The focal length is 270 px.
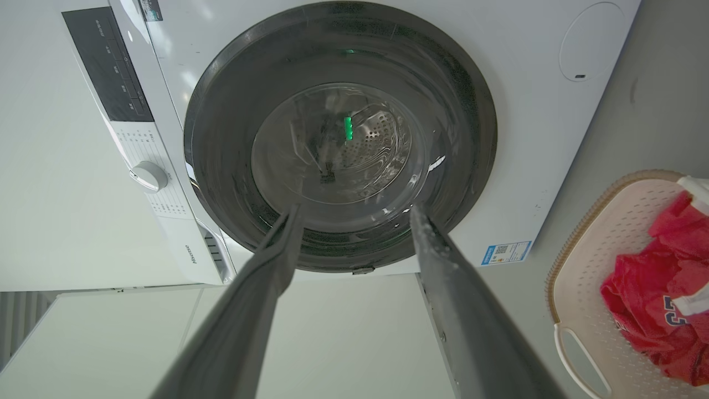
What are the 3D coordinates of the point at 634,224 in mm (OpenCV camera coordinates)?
(409, 43, 376)

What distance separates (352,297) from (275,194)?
1.124 meters

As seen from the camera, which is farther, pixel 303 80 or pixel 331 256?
pixel 331 256

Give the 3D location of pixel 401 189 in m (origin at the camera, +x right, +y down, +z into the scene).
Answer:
(0.099, -0.012, 0.544)

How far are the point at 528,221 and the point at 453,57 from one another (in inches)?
17.95

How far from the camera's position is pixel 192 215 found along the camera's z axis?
522mm

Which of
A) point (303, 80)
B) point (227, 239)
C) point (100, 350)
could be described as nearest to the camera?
point (303, 80)

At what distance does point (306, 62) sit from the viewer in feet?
1.146

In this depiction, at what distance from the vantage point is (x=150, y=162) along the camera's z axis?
0.458m

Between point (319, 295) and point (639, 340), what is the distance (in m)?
1.311

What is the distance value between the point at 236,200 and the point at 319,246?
7.47 inches

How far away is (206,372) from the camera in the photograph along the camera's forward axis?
0.056 metres

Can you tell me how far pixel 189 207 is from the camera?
0.511m

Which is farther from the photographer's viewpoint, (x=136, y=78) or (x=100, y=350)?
(x=100, y=350)

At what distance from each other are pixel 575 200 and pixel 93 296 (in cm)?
208.1

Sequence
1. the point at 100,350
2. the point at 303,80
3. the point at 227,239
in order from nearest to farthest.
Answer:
the point at 303,80 < the point at 227,239 < the point at 100,350

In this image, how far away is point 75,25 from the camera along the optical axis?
1.176ft

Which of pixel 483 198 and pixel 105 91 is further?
pixel 483 198

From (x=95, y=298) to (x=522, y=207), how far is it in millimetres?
1960

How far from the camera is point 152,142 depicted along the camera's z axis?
0.439 metres

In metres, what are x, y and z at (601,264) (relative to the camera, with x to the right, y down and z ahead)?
(0.406, 0.113, 0.427)

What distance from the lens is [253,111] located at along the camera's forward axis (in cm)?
38.4

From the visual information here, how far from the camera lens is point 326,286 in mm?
1516
